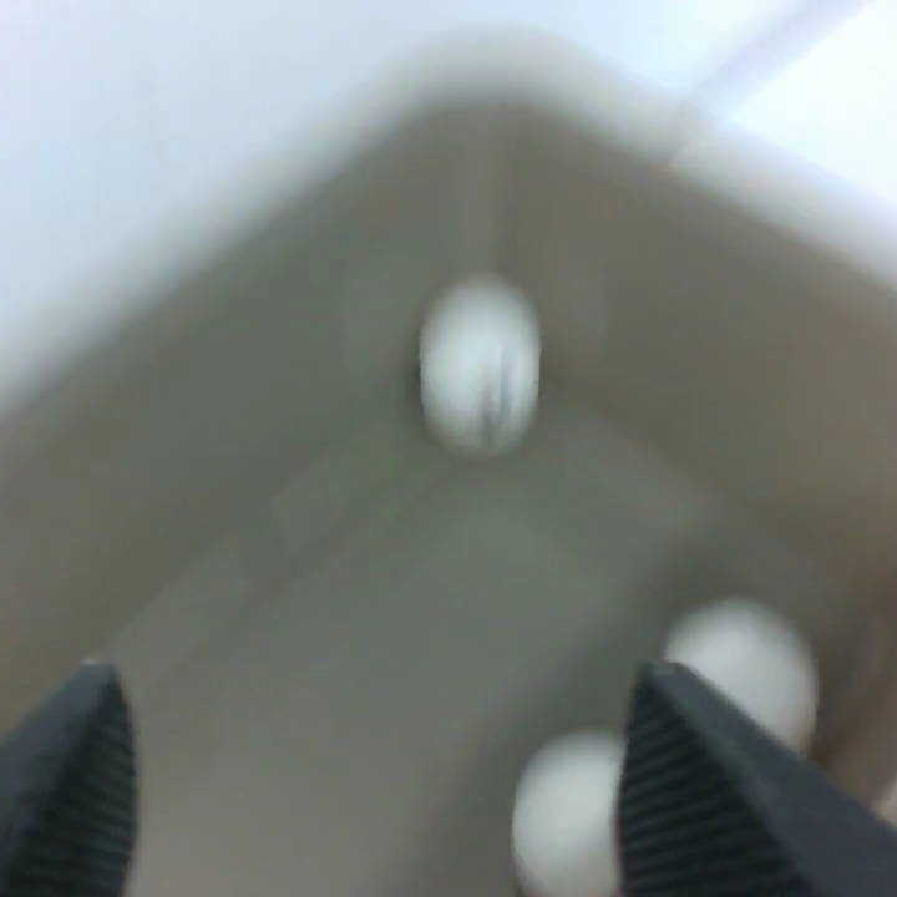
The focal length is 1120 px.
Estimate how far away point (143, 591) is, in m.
0.338
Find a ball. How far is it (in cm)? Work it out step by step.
Pixel: (479, 334)
Opposite edges: (420, 365), (538, 365)
Size in pixels = 538 - 420 = 118 px
Physical size ≈ 3.8 cm
Depth = focal length · physical size / size in pixels = 1120 · 3.8 / 118 = 36.1 cm
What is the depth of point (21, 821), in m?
0.085
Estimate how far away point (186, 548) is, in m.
0.346
